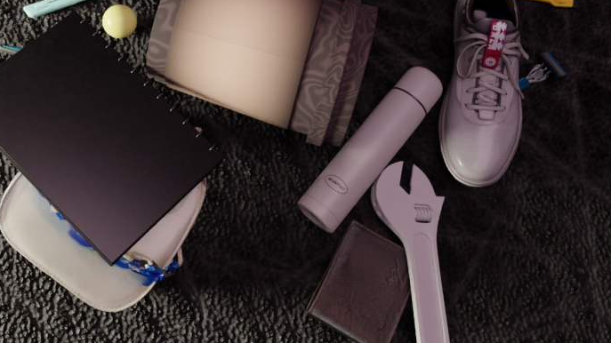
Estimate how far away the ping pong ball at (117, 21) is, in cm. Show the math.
Edge pixels: (101, 21), (137, 21)
Physical size parallel to the image plane ≈ 4.3 cm
Size in pixels = 137 - 101 = 36 px
Focal length ≈ 820 px
Distance from the camera = focal length * physical size / size in pixels = 820 * 4.3 / 36 = 97.9 cm
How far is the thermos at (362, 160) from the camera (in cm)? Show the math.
Edge pixels: (432, 71), (311, 222)
Physical size parallel to the image plane ≈ 22.6 cm
Size in pixels = sqrt((432 - 311)^2 + (222 - 71)^2) = 193 px
Distance from the camera = focal length * physical size / size in pixels = 820 * 22.6 / 193 = 96.0 cm
